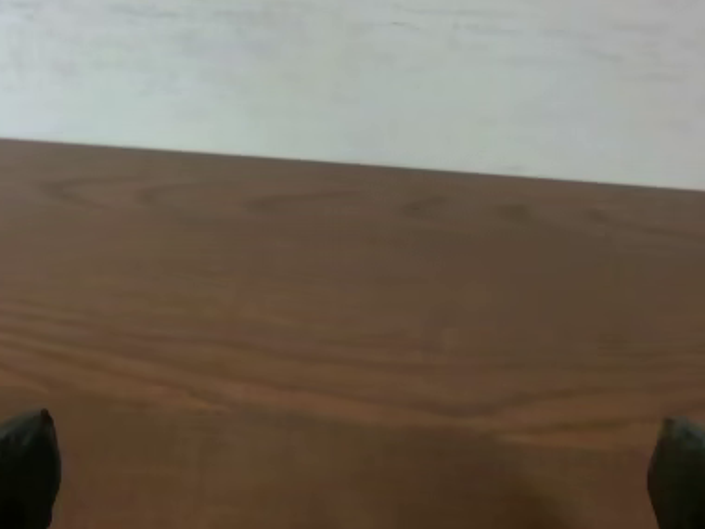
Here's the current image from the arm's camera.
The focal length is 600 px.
Prompt: farther from camera: pixel (15, 355) than pixel (245, 166)? Yes or no?
Response: No.

Prompt: Out of pixel (561, 253) and pixel (123, 43), which one is the farther away?
Response: Pixel (123, 43).

Prompt: Work out whether pixel (628, 103) or pixel (399, 270) is the more distant one.
Response: Pixel (628, 103).

Prompt: Range to pixel (487, 78)?
Response: 0.568 m.

